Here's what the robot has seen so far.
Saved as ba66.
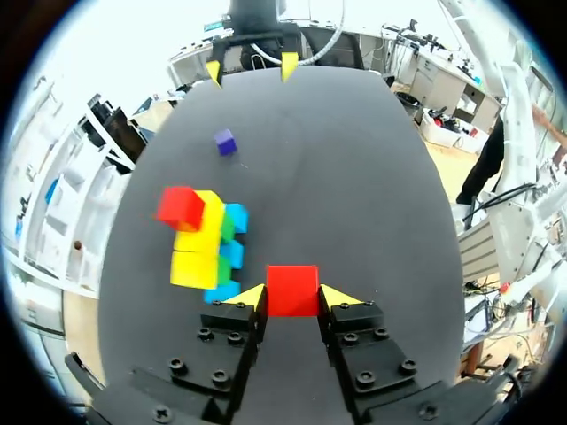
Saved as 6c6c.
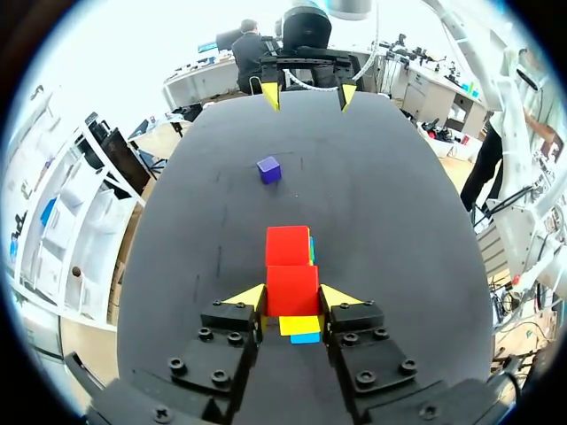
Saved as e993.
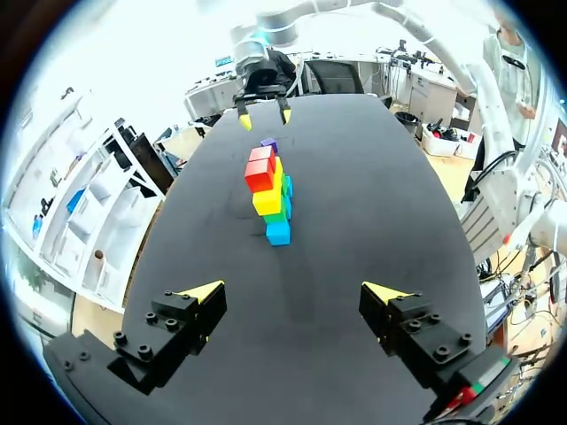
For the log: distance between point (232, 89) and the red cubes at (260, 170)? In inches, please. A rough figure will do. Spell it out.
one hundred thirty-four inches
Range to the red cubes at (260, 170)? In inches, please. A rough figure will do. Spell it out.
nine inches
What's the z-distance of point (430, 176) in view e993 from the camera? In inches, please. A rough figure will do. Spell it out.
thirteen inches
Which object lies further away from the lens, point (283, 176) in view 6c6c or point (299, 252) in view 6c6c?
point (283, 176) in view 6c6c
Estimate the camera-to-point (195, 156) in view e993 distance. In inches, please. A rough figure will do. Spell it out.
twenty-one inches
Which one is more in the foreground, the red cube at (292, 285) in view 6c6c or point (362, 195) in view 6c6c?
the red cube at (292, 285) in view 6c6c
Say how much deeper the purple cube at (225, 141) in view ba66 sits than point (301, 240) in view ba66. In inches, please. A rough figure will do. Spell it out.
two inches
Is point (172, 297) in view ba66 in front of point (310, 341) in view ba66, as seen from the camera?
nope
